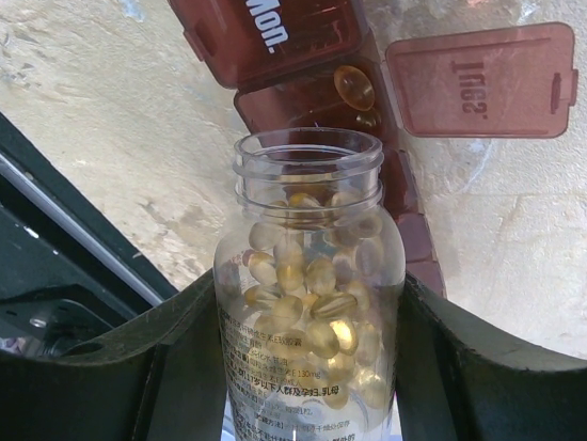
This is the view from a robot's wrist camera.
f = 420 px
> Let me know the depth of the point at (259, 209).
9.8cm
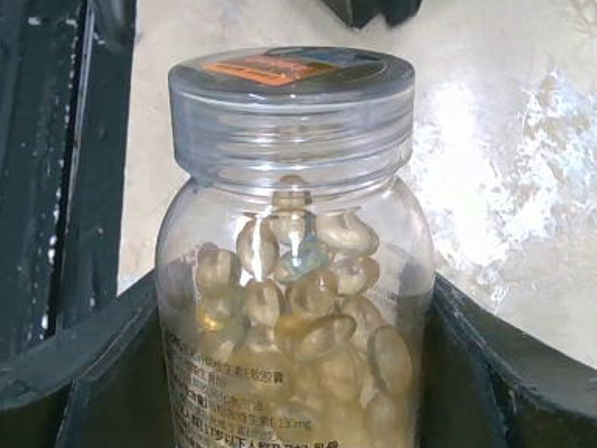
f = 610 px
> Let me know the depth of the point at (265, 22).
40.5cm
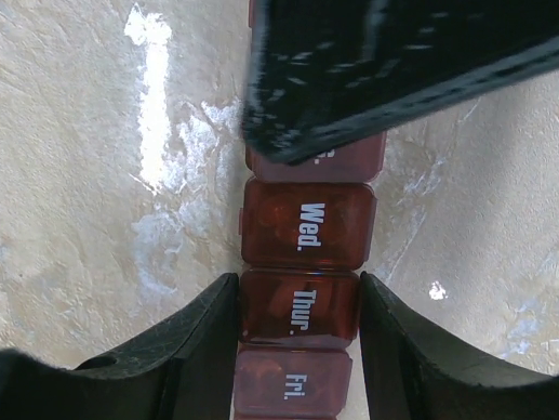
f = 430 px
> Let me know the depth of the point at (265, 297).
13.2cm
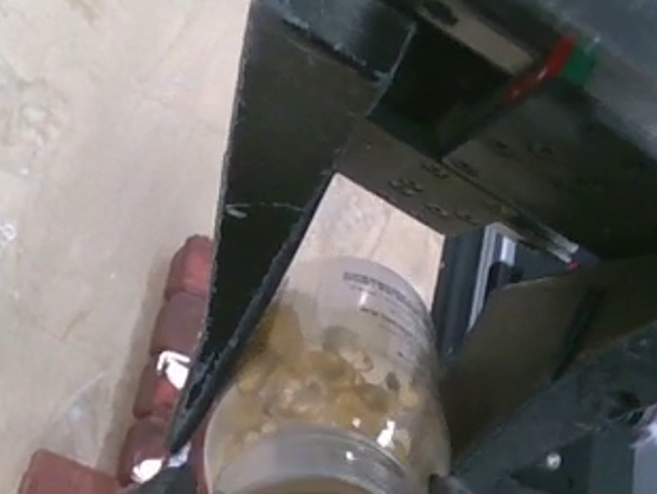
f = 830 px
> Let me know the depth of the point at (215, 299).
16.3cm
